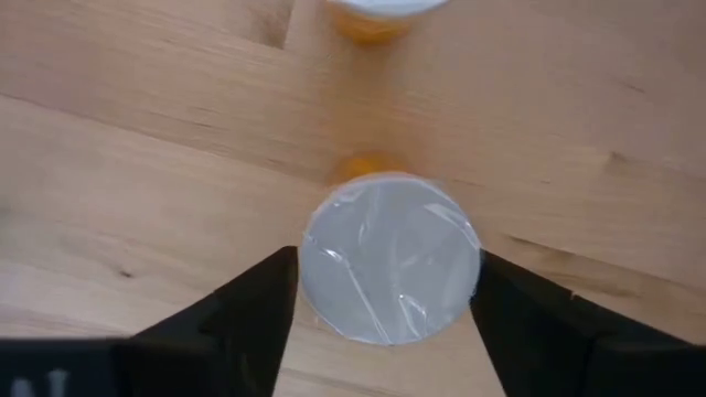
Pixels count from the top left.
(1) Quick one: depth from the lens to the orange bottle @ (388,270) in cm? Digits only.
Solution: 8.8
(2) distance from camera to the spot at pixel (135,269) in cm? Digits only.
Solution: 15.9
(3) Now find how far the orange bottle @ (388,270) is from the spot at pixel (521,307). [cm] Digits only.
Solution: 3.0
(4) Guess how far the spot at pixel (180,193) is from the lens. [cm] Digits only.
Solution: 15.0
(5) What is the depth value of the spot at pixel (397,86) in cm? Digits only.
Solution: 14.0
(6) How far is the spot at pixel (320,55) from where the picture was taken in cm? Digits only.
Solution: 13.7
